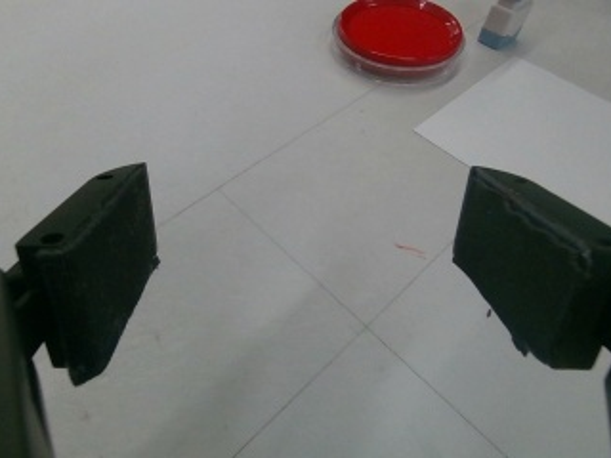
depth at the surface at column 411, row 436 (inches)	5.4
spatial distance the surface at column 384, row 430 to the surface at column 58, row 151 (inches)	7.6
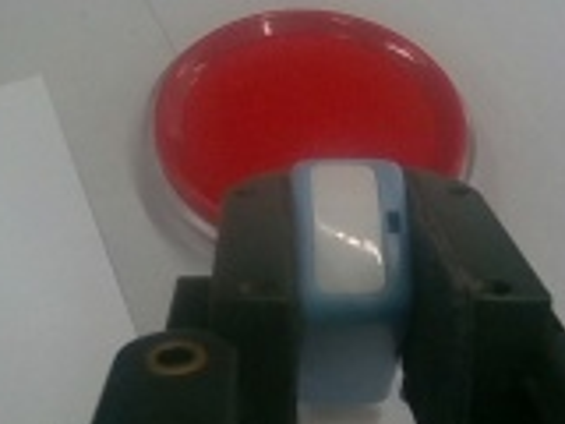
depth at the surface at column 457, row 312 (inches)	3.0
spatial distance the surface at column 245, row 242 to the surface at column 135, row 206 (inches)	4.2
